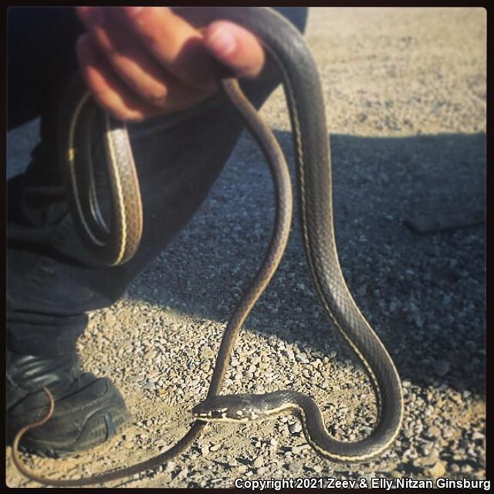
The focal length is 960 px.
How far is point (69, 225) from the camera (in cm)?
94.0
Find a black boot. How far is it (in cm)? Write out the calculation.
Location: (72, 405)
Opposite edges: (7, 384), (121, 427)
Size in pixels = √((121 - 7)² + (427 - 384)²) = 122 px
True size ≈ 12.3 cm
Distance from the camera = focal length × true size / size in pixels = 960 × 12.3 / 122 = 96.8 cm
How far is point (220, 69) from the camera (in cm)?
75.4
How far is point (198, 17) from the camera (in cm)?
74.5
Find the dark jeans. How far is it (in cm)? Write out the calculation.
Location: (41, 190)
Opposite edges: (35, 353), (282, 8)
Size in pixels = √((282 - 35)² + (353 - 8)²) = 424 px
True size ≈ 41.9 cm
Distance from the camera = focal length × true size / size in pixels = 960 × 41.9 / 424 = 94.9 cm
